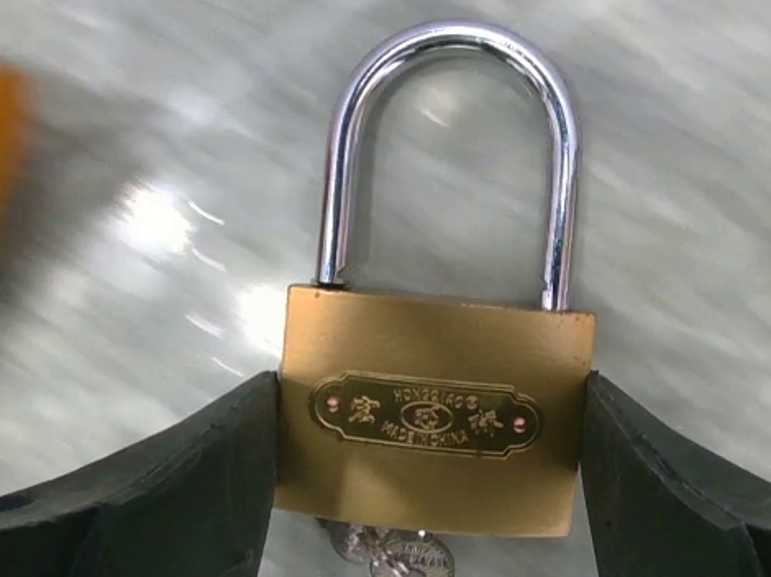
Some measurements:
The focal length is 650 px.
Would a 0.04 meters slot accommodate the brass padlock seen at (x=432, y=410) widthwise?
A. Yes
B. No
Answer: B
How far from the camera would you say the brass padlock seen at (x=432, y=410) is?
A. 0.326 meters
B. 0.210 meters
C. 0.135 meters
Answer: C
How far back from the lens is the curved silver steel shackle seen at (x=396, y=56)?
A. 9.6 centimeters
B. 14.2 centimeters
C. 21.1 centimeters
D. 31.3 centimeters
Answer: B
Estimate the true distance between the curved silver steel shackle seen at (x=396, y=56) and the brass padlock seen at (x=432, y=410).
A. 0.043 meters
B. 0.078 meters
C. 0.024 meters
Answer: B
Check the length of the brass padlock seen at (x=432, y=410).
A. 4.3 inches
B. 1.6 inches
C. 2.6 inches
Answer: A
